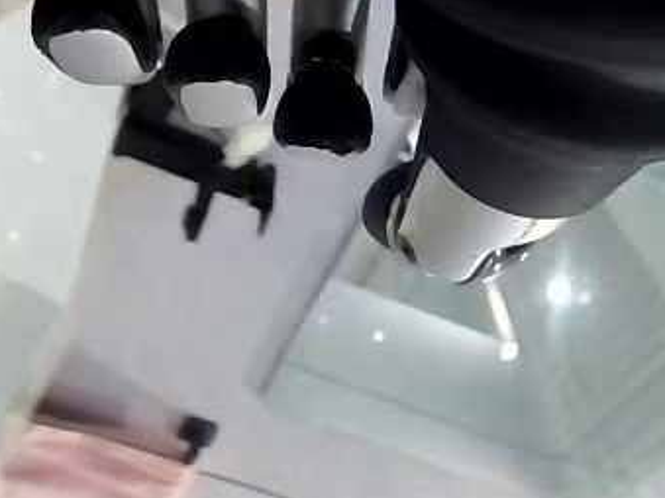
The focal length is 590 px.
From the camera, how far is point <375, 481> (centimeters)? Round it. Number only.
98

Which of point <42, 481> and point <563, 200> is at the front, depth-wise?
point <563, 200>

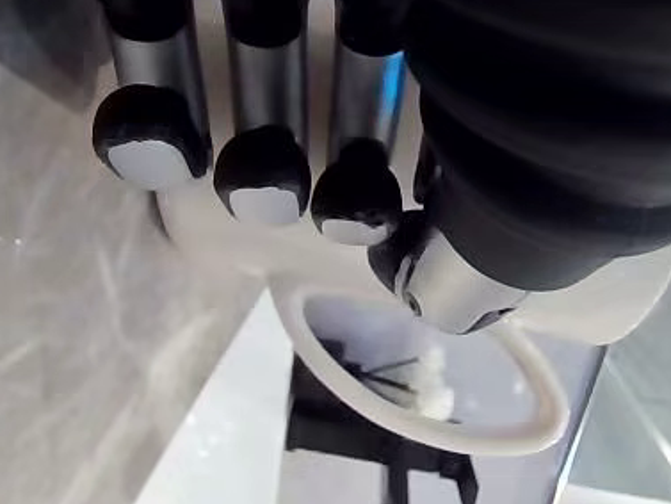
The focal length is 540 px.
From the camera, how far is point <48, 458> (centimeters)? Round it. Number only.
12

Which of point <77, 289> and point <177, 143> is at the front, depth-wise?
point <177, 143>

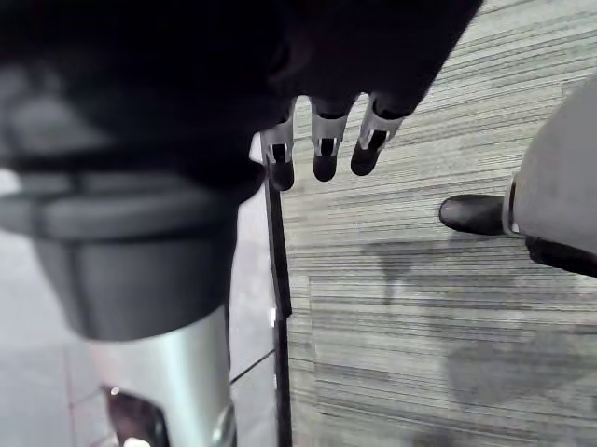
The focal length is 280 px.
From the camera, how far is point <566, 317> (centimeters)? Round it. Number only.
49

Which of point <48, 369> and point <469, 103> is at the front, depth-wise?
point <48, 369>

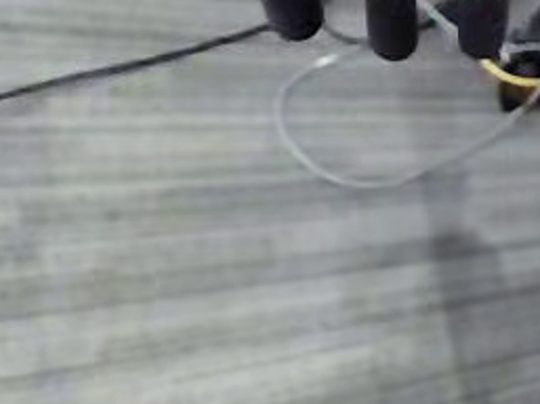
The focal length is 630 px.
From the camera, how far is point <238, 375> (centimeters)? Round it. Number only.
62

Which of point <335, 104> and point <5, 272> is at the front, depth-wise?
point <5, 272>

